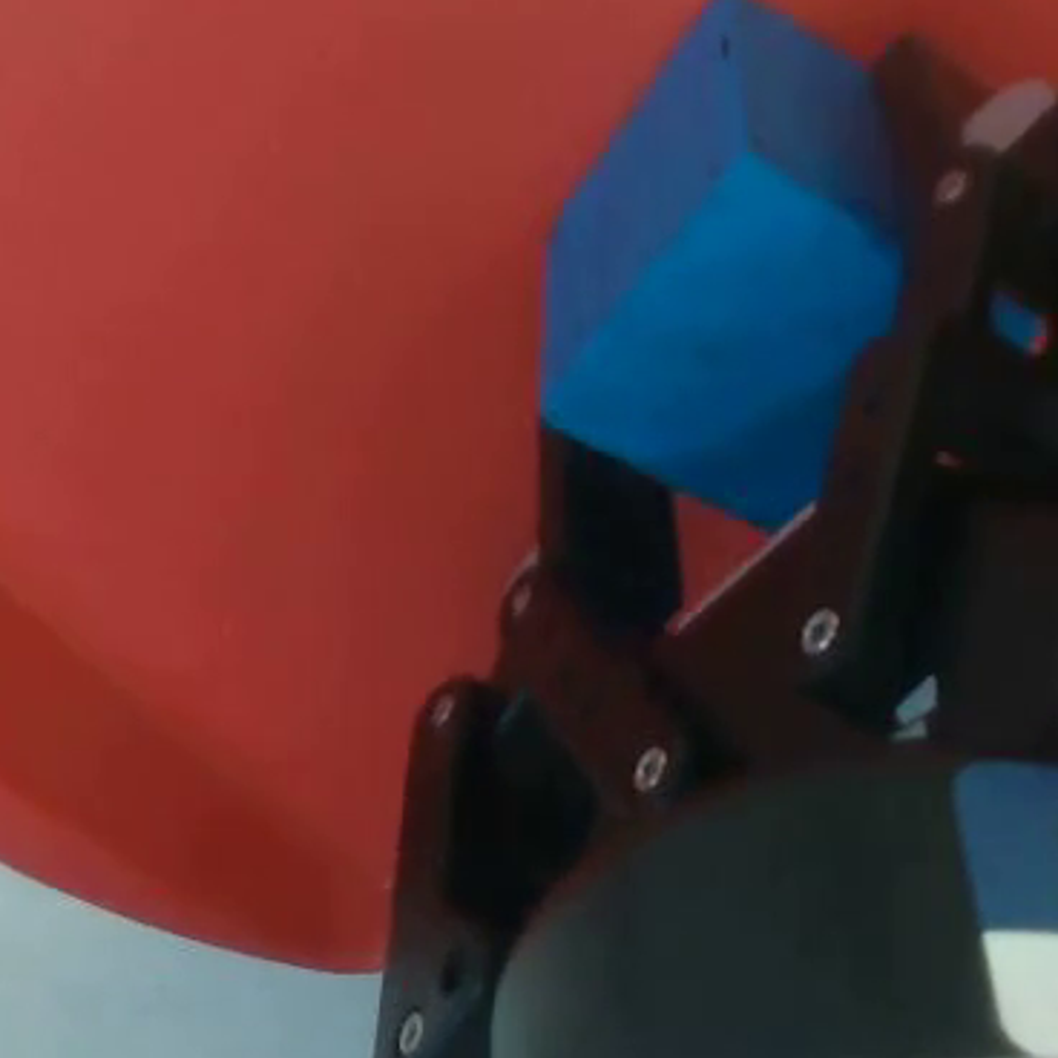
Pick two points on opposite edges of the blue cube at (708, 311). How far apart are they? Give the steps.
True size ≈ 6.4 cm
Edge pixels: (639, 468), (827, 45)
Size in the image = sqrt((827 - 639)^2 + (468 - 45)^2) = 463 px
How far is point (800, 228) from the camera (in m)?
0.205
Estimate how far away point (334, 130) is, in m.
0.268
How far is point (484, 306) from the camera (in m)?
0.289
